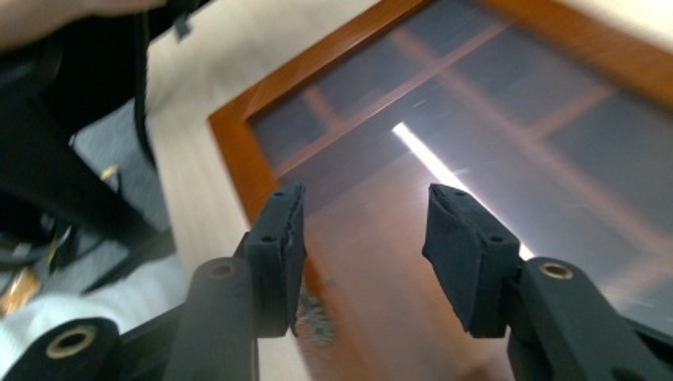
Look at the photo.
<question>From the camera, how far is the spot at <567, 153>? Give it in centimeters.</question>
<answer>20.4 cm or so.</answer>
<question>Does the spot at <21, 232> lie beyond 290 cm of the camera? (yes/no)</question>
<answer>No.</answer>
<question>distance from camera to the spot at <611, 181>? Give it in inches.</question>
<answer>The camera is 7.5 in from the spot at <611, 181>.</answer>
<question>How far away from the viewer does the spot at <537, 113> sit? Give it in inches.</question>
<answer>Close to 8.7 in.</answer>
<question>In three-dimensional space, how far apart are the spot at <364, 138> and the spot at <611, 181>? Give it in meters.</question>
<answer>Roughly 0.152 m in a straight line.</answer>
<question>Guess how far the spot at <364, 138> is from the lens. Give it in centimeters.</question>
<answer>Around 25.7 cm.</answer>
